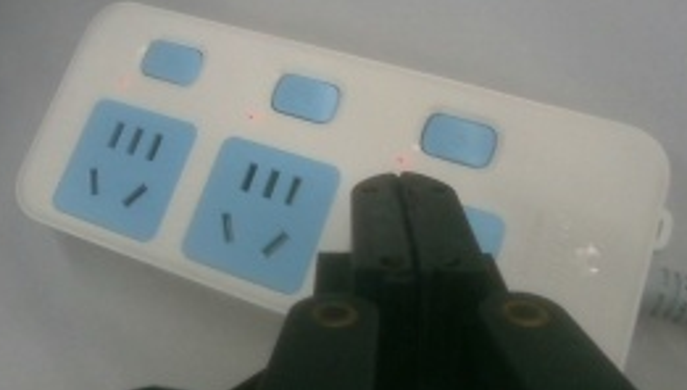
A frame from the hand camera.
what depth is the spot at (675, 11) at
Close to 17.2cm.

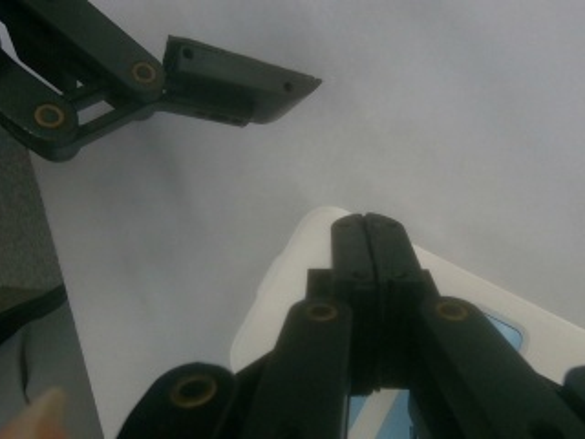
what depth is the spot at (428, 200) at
Close to 16.4cm.

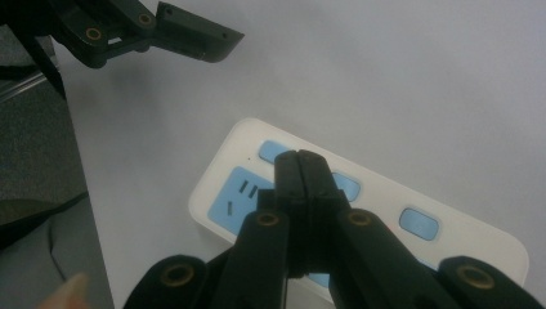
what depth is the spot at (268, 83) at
Close to 21.2cm.

